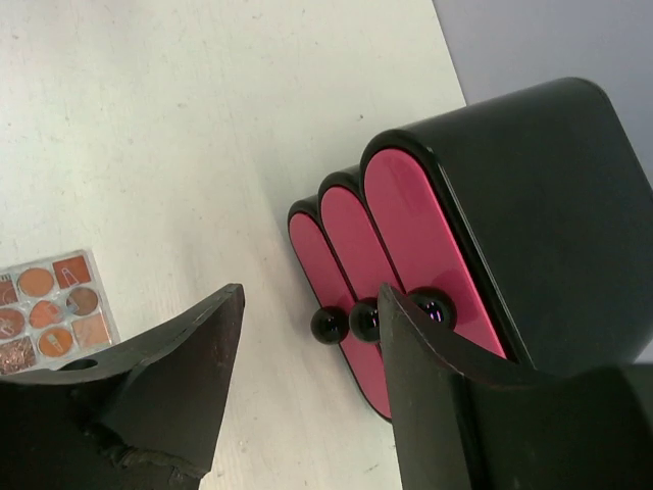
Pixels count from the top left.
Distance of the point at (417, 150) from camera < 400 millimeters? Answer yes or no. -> yes
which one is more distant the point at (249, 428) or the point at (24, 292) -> Of the pair the point at (249, 428) and the point at (24, 292), the one farther out is the point at (249, 428).
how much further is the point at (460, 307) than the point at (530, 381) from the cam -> The depth of the point at (460, 307) exceeds that of the point at (530, 381) by 138 millimeters.
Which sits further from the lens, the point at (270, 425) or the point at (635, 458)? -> Between the point at (635, 458) and the point at (270, 425), the more distant from the lens is the point at (270, 425).
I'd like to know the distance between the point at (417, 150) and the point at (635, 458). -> The straight-line distance between the point at (417, 150) and the point at (635, 458) is 179 millimeters.
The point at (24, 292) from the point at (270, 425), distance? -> The point at (24, 292) and the point at (270, 425) sit about 194 millimeters from each other.
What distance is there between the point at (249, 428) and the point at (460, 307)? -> Measured in 3D, the distance from the point at (249, 428) to the point at (460, 307) is 191 millimeters.
